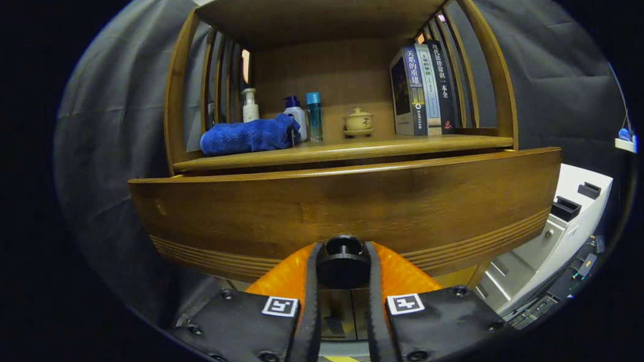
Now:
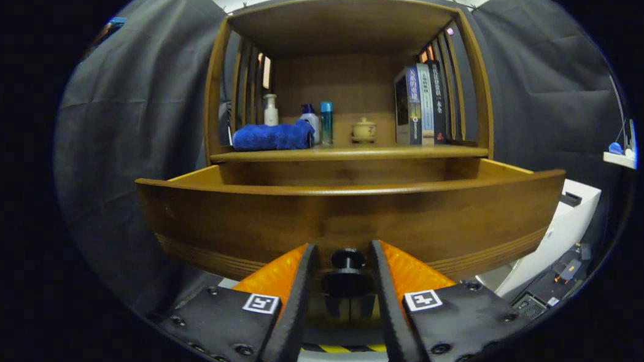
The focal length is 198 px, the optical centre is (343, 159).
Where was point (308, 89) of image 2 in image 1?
[292, 81]
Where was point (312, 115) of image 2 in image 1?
[297, 109]
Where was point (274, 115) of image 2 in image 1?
[253, 111]
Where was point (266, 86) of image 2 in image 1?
[246, 81]
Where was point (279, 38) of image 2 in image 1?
[255, 26]
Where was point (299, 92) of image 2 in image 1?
[282, 85]
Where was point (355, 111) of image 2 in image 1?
[347, 103]
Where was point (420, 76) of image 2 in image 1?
[420, 57]
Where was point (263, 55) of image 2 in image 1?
[240, 47]
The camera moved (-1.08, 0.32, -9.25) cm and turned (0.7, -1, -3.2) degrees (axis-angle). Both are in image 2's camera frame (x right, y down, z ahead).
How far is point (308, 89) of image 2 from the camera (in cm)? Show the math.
In image 1: (292, 81)
Lens distortion: too large to triangulate
Depth ≈ 69.4 cm
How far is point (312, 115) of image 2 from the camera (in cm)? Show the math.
In image 1: (297, 109)
Lens distortion: too large to triangulate
Depth ≈ 62.7 cm
